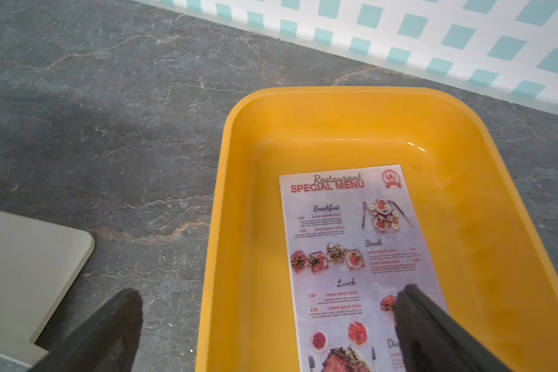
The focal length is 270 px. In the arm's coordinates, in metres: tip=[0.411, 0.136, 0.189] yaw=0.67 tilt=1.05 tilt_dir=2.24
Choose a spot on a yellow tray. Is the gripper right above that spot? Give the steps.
Yellow tray: pixel (515, 257)
Where the gripper would land: (268, 334)
Gap right in the image ≈ 0.203 m
Gap up in the image ≈ 0.051 m
Image right, in the arm's axes = (cos(yaw), sin(yaw)) = (cos(0.67), sin(0.67)) = (0.784, 0.621)
Image up, in the arm's axes = (-sin(yaw), cos(yaw)) = (-0.621, 0.784)
Move = gap right × image right + gap up × image up = 0.203 × (0.784, 0.621) + 0.051 × (-0.621, 0.784) = (0.127, 0.166) m
New position = tip + move = (0.411, 0.136) + (0.127, 0.166) = (0.538, 0.302) m
Length of the move = √(0.127² + 0.166²) = 0.209 m
Lined up (within 0.02 m)? 0.209 ≥ 0.02, so no
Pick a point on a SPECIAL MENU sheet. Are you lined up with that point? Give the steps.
SPECIAL MENU sheet: pixel (348, 257)
Where the gripper would land: (268, 334)
Gap right in the image ≈ 0.078 m
Gap up in the image ≈ 0.062 m
Image right, in the arm's axes = (cos(yaw), sin(yaw)) = (cos(0.67), sin(0.67)) = (0.784, 0.621)
Image up, in the arm's axes = (-sin(yaw), cos(yaw)) = (-0.621, 0.784)
Move = gap right × image right + gap up × image up = 0.078 × (0.784, 0.621) + 0.062 × (-0.621, 0.784) = (0.023, 0.097) m
New position = tip + move = (0.411, 0.136) + (0.023, 0.097) = (0.434, 0.233) m
Length of the move = √(0.023² + 0.097²) = 0.100 m
Lined up (within 0.02 m)? 0.100 ≥ 0.02, so no
